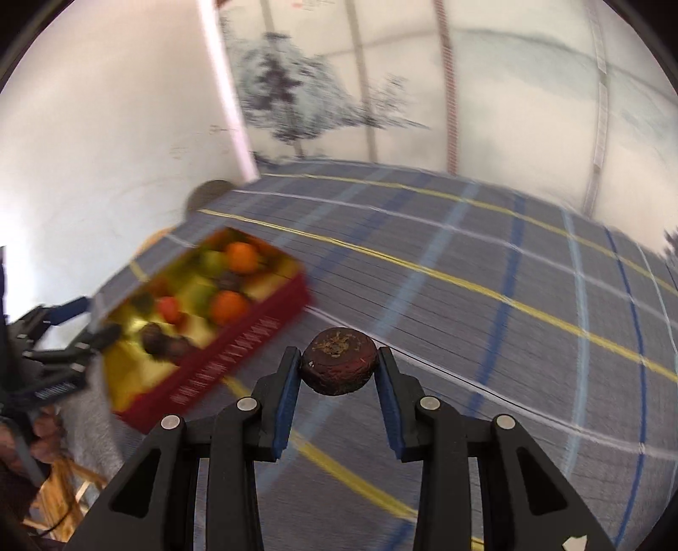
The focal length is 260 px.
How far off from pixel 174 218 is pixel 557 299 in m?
1.896

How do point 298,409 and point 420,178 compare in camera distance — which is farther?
point 420,178

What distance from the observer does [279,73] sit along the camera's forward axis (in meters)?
1.042

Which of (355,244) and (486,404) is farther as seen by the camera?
(355,244)

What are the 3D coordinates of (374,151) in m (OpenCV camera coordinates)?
(0.173, -0.644, 1.101)

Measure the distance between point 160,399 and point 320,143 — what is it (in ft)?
4.595

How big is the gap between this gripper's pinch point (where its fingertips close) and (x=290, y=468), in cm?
10.4

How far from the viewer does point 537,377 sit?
0.550ft

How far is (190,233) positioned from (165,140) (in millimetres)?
1334

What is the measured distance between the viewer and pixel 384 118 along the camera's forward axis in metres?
0.917

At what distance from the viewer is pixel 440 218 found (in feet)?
1.209

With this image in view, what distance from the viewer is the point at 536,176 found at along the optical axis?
1.903 feet

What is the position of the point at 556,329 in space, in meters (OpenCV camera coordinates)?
(0.224, 0.041, 0.195)

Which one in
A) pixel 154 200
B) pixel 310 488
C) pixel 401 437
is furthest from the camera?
pixel 154 200

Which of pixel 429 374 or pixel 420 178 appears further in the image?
pixel 420 178

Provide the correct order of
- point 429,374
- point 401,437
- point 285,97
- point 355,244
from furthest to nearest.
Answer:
point 285,97 > point 355,244 > point 429,374 > point 401,437

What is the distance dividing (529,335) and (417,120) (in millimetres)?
886

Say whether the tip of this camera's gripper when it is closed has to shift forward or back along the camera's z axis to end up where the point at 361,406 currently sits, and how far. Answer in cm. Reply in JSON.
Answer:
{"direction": "forward", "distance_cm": 5.7}

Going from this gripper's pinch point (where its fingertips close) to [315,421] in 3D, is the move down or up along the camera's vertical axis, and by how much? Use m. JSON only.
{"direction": "down", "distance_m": 0.066}

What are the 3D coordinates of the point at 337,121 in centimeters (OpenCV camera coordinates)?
(0.0, -82.8, 110.5)

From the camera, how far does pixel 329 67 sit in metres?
0.904

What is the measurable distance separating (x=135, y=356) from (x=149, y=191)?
153.5 centimetres

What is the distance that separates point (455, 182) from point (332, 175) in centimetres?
28.1

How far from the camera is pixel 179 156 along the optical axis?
4.328 ft

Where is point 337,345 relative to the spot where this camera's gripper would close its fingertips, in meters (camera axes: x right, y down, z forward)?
(-0.001, -0.012, -0.019)

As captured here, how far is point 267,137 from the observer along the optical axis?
144.3 centimetres

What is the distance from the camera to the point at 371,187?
1.590ft
